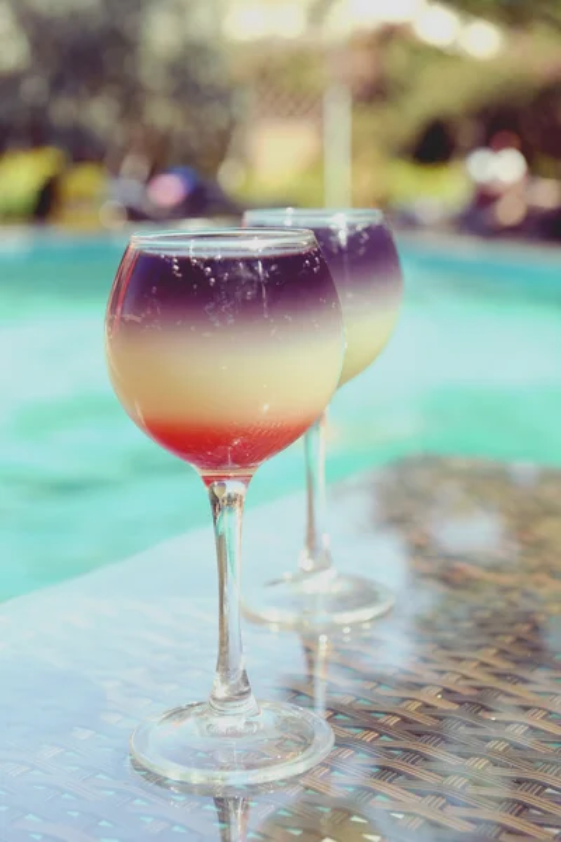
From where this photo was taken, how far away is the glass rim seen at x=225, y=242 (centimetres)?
75.7 centimetres

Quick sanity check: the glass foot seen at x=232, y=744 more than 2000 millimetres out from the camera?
nope

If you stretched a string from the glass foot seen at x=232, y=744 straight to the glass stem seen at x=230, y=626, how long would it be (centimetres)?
4.3 centimetres

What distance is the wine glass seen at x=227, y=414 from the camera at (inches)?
29.8 inches

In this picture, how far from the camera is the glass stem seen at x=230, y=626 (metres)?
0.797 metres

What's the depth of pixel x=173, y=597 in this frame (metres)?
0.943 metres

